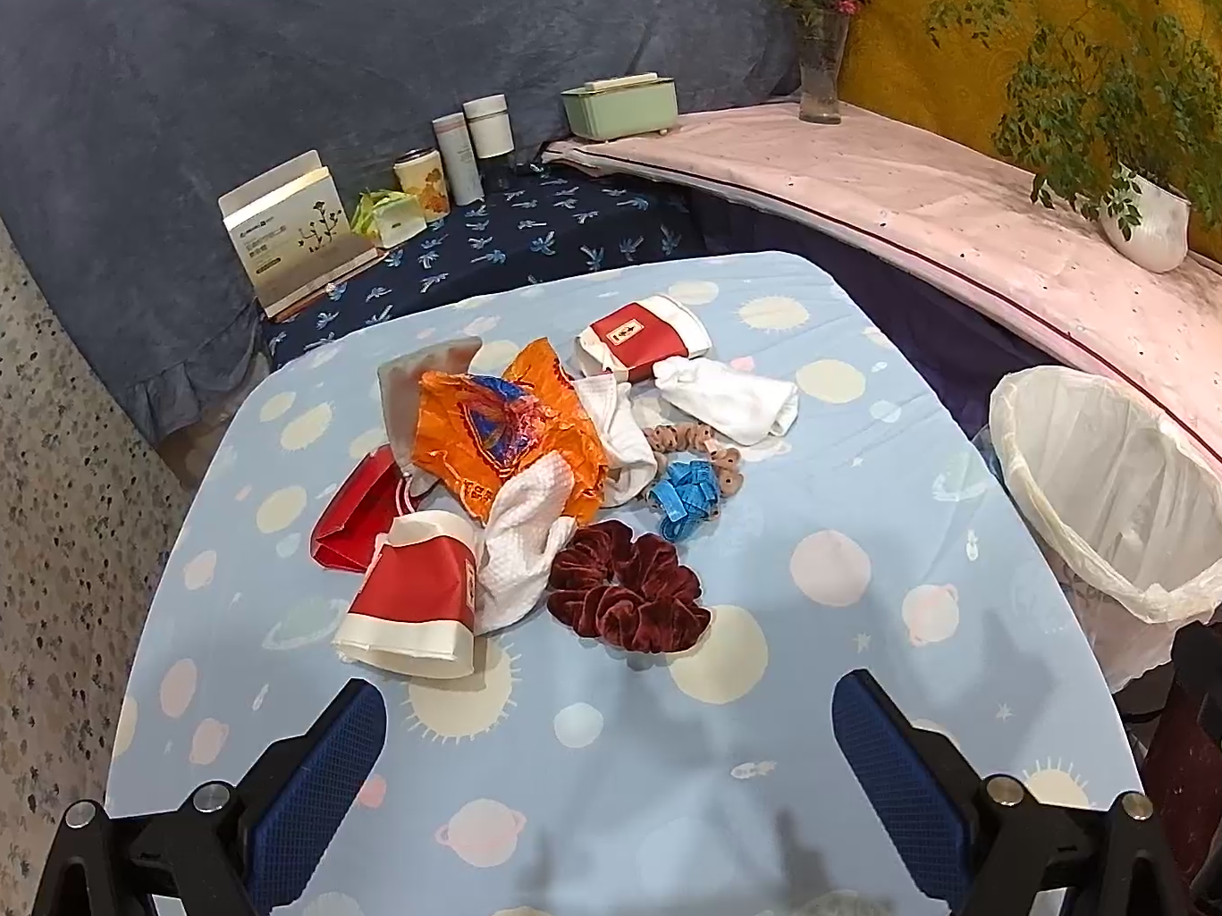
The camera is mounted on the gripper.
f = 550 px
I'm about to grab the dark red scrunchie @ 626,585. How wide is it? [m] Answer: 0.087 m
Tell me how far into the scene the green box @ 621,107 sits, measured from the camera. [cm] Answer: 80.2 cm
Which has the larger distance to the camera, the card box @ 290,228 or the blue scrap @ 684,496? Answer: The card box
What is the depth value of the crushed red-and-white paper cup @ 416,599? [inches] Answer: 10.9 in
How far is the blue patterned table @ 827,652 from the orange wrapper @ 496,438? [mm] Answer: 225 mm
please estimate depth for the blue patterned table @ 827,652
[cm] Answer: 26.0 cm
